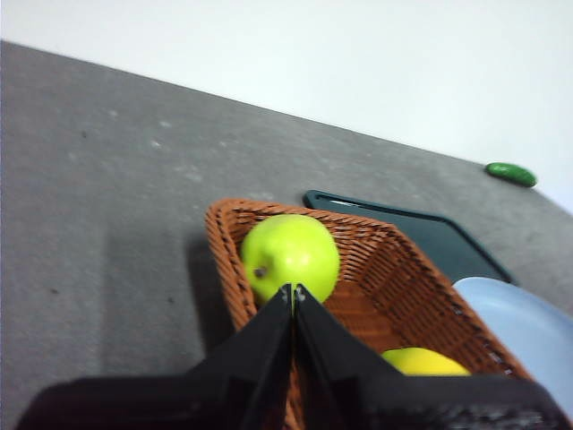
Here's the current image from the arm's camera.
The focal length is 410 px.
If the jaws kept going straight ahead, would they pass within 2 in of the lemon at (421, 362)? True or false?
false

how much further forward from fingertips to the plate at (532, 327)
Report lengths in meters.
0.267 m

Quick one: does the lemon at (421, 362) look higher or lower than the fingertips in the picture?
lower

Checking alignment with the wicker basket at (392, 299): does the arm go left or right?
right

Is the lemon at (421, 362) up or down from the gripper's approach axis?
down

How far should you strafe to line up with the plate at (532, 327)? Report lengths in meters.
right by 0.265 m

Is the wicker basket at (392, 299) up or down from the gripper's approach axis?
down

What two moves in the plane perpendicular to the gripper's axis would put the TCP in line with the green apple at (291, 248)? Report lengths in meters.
left by 0.001 m, down by 0.040 m

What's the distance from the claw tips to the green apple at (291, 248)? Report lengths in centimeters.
13.0 cm

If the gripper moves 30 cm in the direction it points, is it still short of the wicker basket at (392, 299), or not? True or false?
false

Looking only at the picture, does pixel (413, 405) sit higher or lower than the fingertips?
lower

